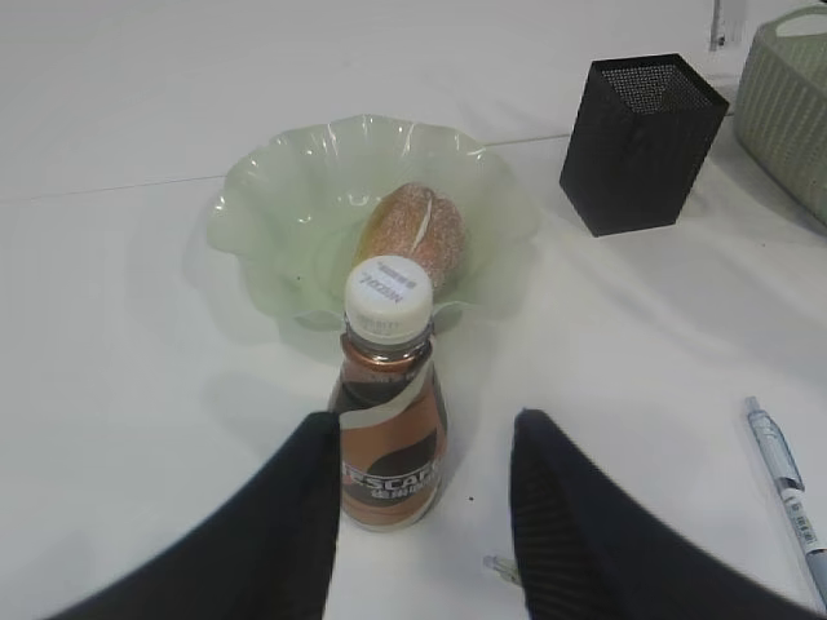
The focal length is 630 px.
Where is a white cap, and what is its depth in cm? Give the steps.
Pixel: (389, 291)
Edge pixels: (388, 256), (388, 344)
Span in pixels = 344 - 256 = 88 px
Real span ~ 3.3 cm
Distance = focal length * real span / span in pixels = 630 * 3.3 / 88 = 23.6 cm
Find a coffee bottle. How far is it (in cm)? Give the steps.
Pixel: (385, 399)
Edge pixels: (331, 399), (438, 387)
Span in pixels = sqrt((438 - 331)**2 + (399 - 387)**2) = 108 px
Real span ~ 4.7 cm
Distance = focal length * real span / span in pixels = 630 * 4.7 / 108 = 27.4 cm
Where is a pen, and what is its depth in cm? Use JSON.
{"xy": [770, 439], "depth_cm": 37.1}
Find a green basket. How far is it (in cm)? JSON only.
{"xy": [782, 93], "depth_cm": 51.3}
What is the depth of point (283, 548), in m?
0.075
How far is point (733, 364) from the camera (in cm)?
41.7
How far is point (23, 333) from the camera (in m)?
0.415
